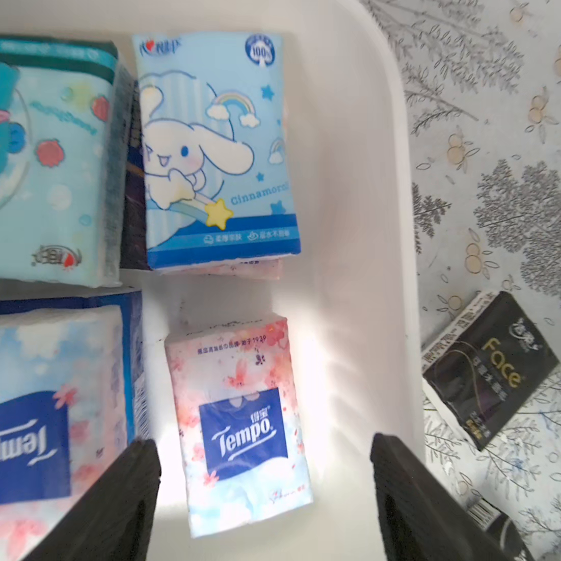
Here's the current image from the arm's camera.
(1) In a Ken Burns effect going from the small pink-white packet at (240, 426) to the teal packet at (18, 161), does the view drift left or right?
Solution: Left
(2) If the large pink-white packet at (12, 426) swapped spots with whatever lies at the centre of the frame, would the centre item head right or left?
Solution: Left
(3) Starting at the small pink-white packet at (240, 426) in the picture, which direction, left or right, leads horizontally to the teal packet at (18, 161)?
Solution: Left
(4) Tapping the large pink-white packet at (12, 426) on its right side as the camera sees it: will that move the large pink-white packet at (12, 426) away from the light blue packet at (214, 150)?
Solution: Yes
